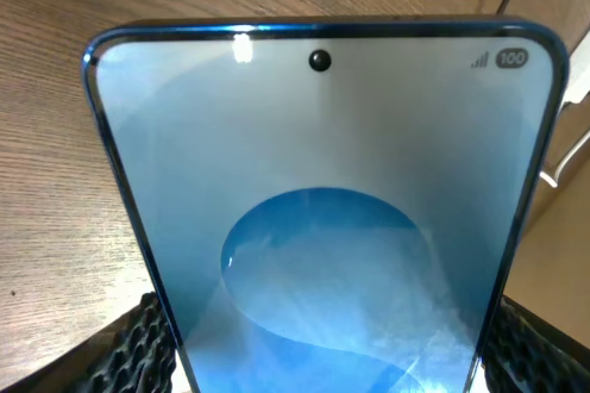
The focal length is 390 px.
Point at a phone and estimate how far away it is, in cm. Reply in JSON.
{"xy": [325, 144], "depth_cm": 7.2}
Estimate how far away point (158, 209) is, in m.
0.079
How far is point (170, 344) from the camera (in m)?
0.091
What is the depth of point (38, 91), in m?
0.145
